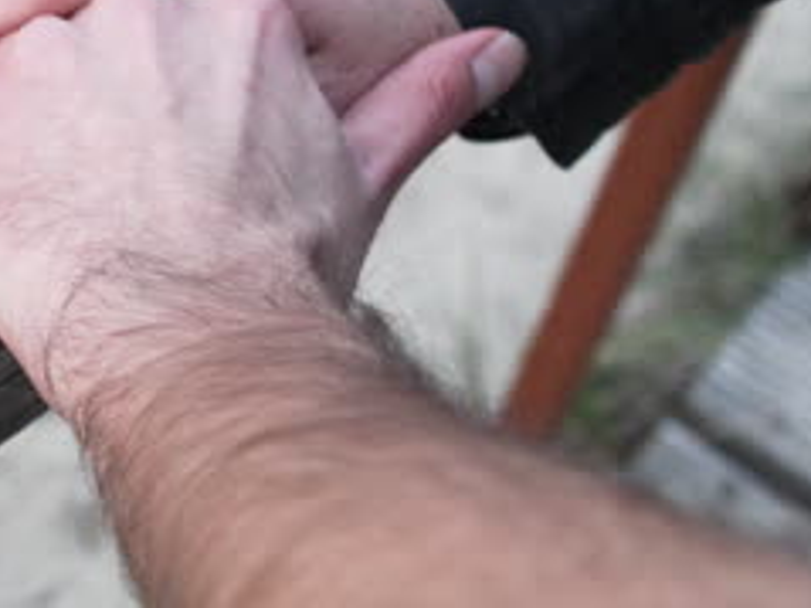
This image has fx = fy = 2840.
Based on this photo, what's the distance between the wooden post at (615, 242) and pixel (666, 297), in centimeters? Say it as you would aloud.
Fifty-one centimetres
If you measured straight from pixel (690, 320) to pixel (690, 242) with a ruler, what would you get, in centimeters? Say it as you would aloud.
Fourteen centimetres
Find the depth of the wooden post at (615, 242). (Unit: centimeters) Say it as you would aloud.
One hundred forty-six centimetres
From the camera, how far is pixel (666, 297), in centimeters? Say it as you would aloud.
One hundred ninety-five centimetres
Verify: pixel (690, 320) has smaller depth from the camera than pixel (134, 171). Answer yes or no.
No
